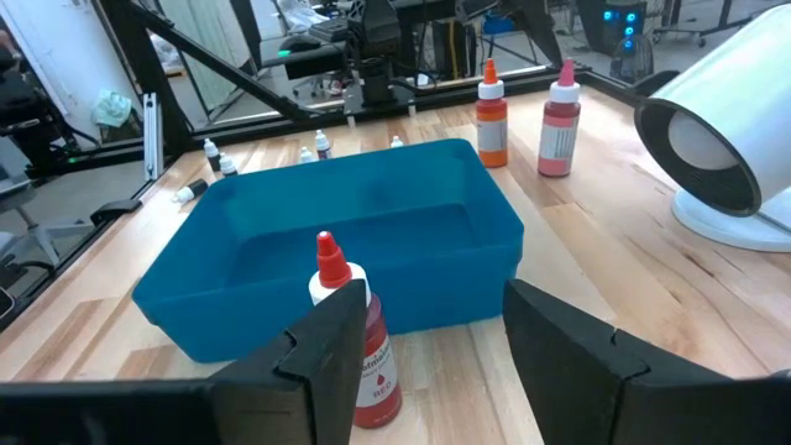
Input: How far must the end effector travel sideways and vertically to aim directly at the red-capped bottle at (561,106)? Reply in plain English.
Output: Approximately 0.156 meters right and 0.025 meters up.
Input: Is the red cap at (334,266) on the gripper's right or left side? Reply in plain English.
Output: Easy: left.
Input: Figure out the distance from the fingertips to the blue tray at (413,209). Reply in plain English.
Output: Roughly 0.316 meters.
Input: If the gripper moves 0.1 meters in the direction it points, is it still short of the red-capped bottle at (561,106), or not?
Output: Yes
Input: Report the distance the red cap at (334,266) lies ahead of the fingertips along the gripper's heading. Reply in plain English.
Output: About 0.055 meters, forward only.
